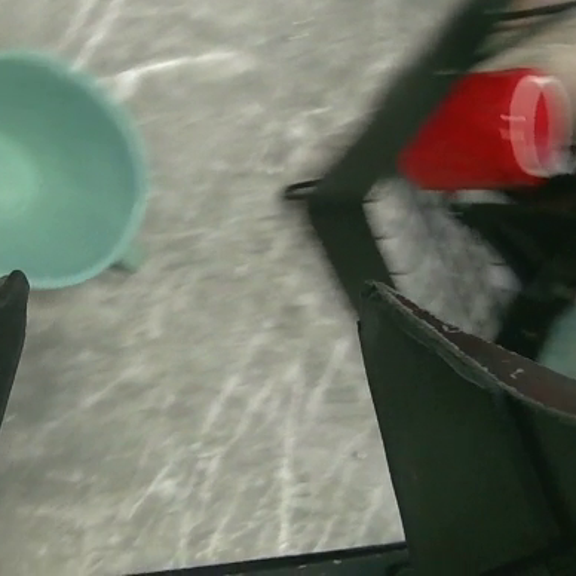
How far away is the red cup @ (499, 131) from the hand's fingertips? (Unit: cm) A rough figure will do. -> 31 cm
Estimate the left/right move needed to align the gripper with the teal mug @ (27, 167). (Unit: cm) A rough figure will do. -> left by 9 cm
Does the TCP fall short of the teal mug @ (27, 167) after 5 cm along its heading? (yes/no) -> yes
